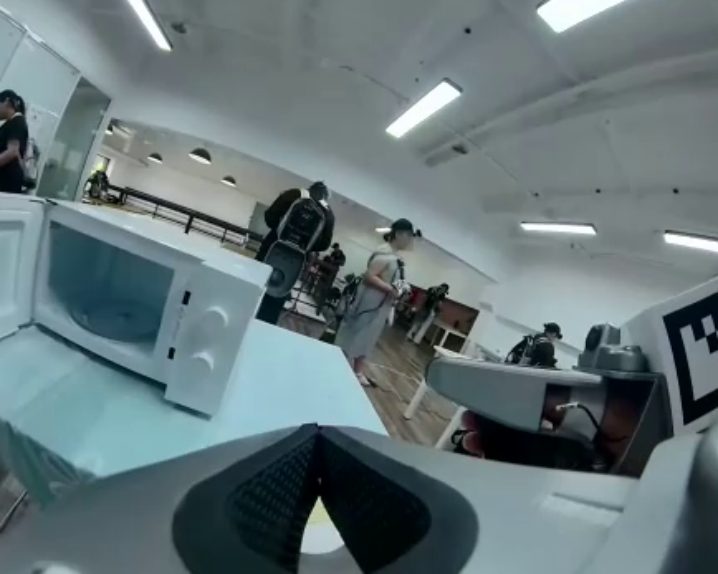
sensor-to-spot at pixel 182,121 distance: 2.8 meters
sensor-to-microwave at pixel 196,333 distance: 0.3 meters
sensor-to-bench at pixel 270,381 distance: 0.5 meters
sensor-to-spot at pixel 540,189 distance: 3.5 meters
